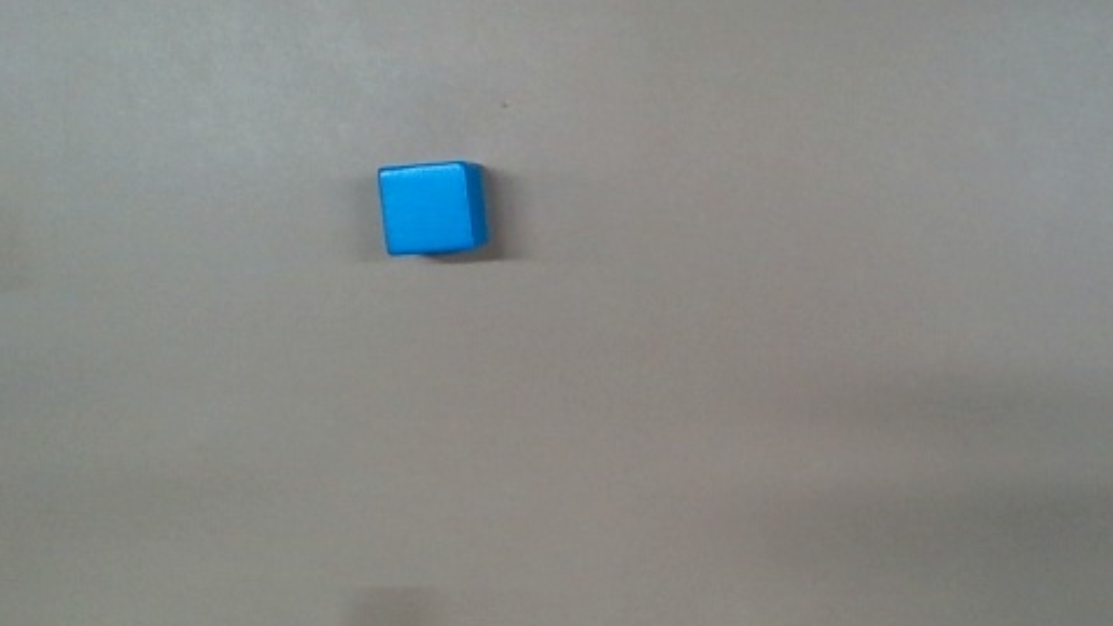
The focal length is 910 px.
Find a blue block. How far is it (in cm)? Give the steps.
Position in the image: (432, 206)
Opposite edges: (382, 214), (486, 204)
Apparent size = sqrt((486 - 382)^2 + (214 - 204)^2) = 104 px
Real size ≈ 5.9 cm
Depth = focal length * real size / apparent size = 910 * 5.9 / 104 = 51.6 cm
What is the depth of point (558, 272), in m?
0.560
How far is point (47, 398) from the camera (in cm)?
57.2
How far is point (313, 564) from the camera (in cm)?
59.3
